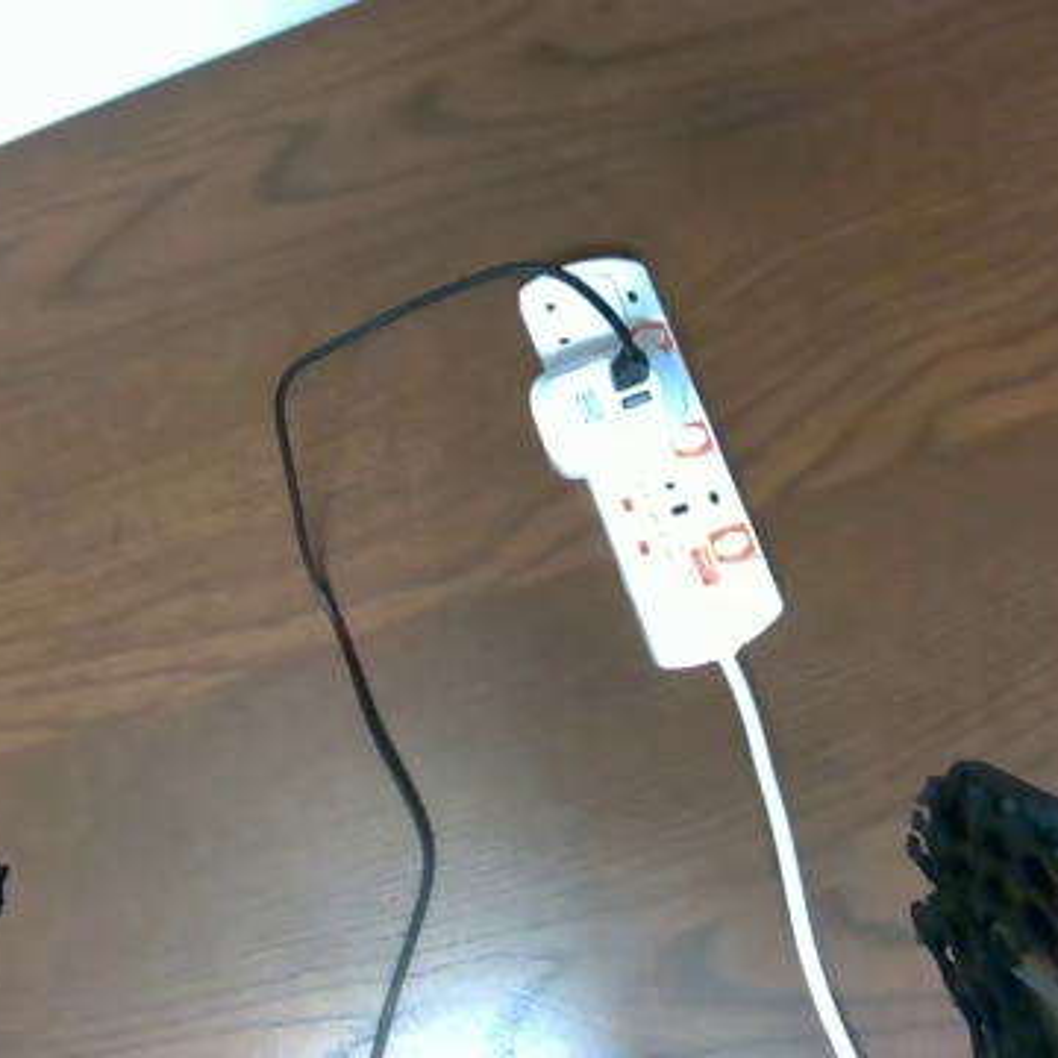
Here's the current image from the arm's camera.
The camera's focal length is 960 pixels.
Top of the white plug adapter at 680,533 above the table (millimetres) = 60
